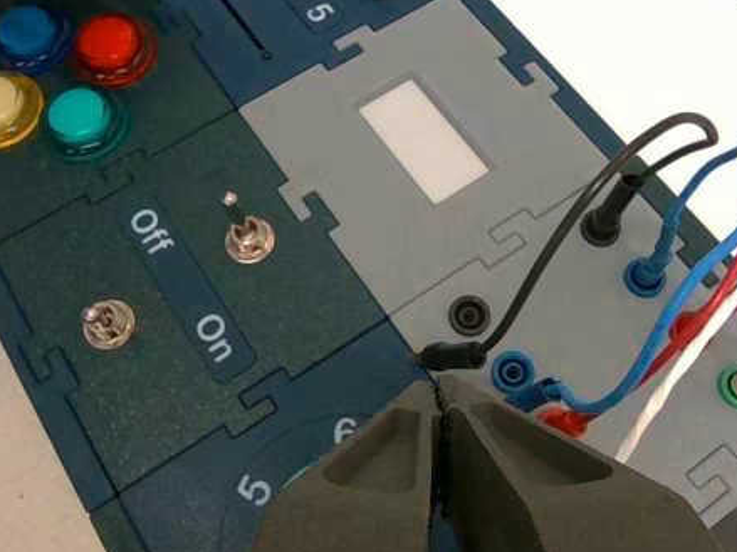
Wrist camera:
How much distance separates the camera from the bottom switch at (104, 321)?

0.236 m

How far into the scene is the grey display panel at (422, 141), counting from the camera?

0.258 m

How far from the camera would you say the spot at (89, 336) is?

0.235 m

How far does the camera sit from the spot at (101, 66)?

0.268 m

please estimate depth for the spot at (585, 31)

0.375 m

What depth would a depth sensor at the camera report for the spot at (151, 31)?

0.280 m

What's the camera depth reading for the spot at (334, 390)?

0.225 m

